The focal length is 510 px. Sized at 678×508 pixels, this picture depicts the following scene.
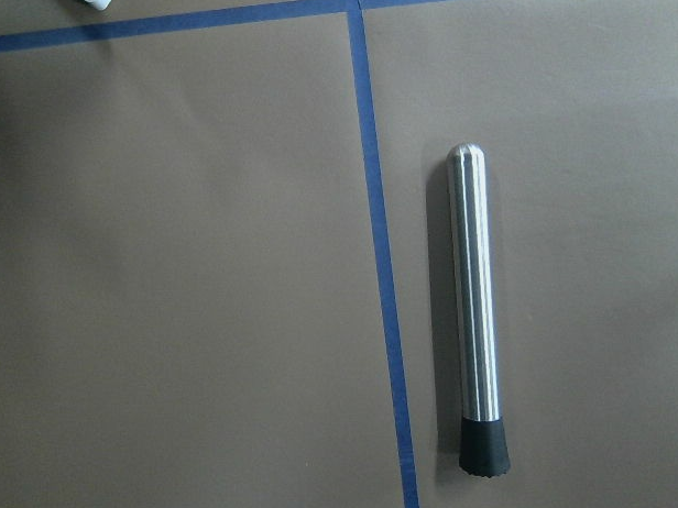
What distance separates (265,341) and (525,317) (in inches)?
6.81

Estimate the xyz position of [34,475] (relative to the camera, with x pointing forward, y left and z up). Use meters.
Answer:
(0.336, 0.201, -0.147)

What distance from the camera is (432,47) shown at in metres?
0.324

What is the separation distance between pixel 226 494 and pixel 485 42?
1.119ft

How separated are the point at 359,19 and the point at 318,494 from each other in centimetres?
31.2

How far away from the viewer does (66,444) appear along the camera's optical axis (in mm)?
336

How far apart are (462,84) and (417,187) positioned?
0.071 metres

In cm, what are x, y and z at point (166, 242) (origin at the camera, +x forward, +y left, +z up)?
(32.7, 11.0, 0.7)

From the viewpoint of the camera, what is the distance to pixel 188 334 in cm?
33.3

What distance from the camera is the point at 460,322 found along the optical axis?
0.332 meters

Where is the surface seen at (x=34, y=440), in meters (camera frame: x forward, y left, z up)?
(0.334, 0.200, -0.123)

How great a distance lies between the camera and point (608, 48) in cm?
32.8

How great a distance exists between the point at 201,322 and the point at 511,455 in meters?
0.227

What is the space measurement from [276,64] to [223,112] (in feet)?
0.147

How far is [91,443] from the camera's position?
33.6 cm

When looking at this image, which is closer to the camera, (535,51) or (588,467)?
(535,51)

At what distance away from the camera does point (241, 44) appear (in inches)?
12.56

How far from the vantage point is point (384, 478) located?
0.346 m

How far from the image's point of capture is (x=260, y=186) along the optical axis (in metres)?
0.327
